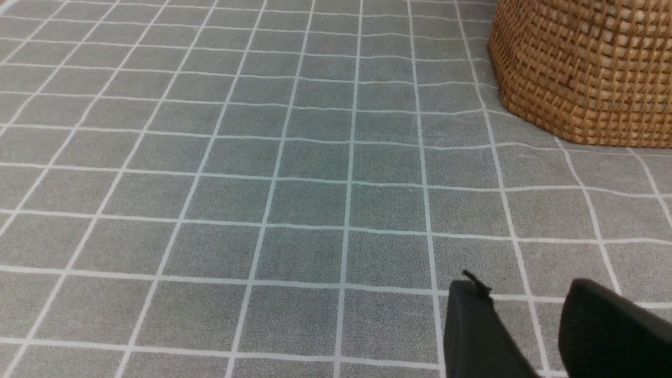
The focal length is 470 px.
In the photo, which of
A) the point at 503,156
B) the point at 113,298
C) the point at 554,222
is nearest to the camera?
the point at 113,298

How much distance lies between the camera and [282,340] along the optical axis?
22.5 cm

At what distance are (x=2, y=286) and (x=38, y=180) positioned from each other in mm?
79

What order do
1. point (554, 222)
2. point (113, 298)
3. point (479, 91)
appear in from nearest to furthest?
point (113, 298) → point (554, 222) → point (479, 91)

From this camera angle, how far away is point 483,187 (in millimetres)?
300

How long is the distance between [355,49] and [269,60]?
0.250 feet

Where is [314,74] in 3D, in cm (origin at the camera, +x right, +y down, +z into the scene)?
(-2.0, -9.8, 38.8)

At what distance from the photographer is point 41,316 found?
9.11 inches

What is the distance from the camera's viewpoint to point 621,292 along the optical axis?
24.7 cm

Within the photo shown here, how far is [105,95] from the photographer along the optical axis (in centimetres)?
36.3

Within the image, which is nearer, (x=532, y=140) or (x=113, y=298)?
(x=113, y=298)

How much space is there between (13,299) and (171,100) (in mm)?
178

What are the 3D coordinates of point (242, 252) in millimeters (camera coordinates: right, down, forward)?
(-53, 32, 261)

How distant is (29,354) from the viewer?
0.218 meters

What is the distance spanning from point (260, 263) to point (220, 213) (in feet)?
0.148

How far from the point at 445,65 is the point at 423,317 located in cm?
24.2

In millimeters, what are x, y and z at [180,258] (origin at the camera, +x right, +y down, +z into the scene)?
(-86, 34, 258)

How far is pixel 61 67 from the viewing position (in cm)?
38.9

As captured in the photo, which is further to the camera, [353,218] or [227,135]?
[227,135]

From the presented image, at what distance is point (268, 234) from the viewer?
0.270 m

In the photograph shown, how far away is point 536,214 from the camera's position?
284mm

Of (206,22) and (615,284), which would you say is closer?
(615,284)

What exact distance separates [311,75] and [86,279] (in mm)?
227
